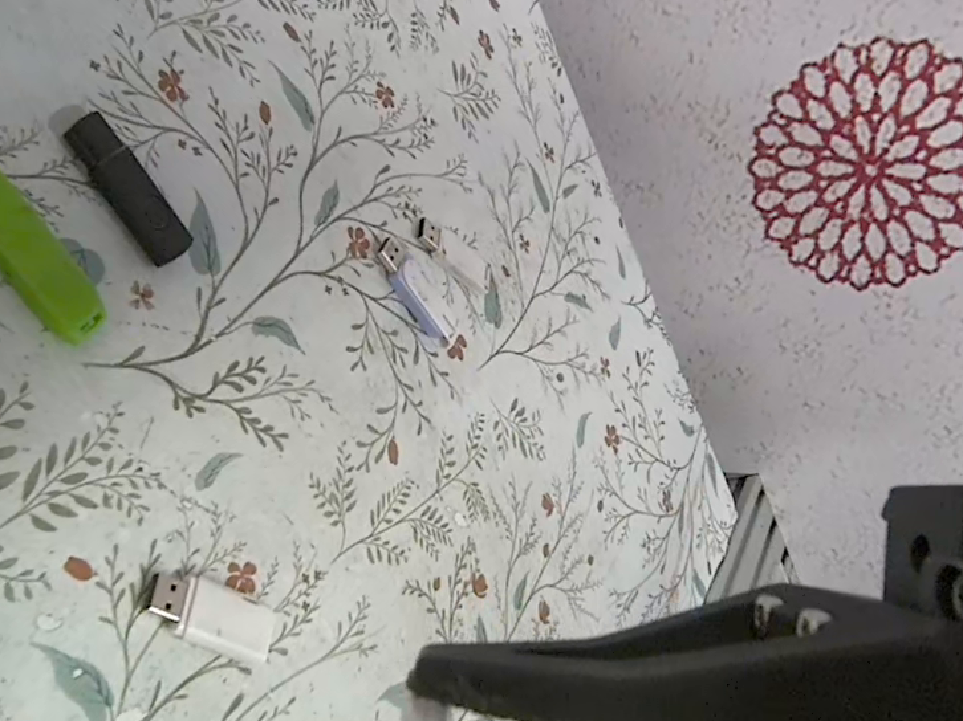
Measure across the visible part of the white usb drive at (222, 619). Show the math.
Real span: about 4.6 cm
Edge pixels: (154, 588), (271, 642)
Apparent span = sqrt((271 - 154)^2 + (642 - 588)^2) = 129 px
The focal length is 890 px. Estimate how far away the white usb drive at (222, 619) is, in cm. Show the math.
Distance = focal length * real span / apparent span = 890 * 4.6 / 129 = 31.7 cm
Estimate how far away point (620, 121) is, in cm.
72.8
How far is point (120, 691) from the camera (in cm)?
27.1
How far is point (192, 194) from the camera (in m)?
0.335
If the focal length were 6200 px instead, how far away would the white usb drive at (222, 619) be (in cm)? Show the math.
Distance = focal length * real span / apparent span = 6200 * 4.6 / 129 = 221.1 cm
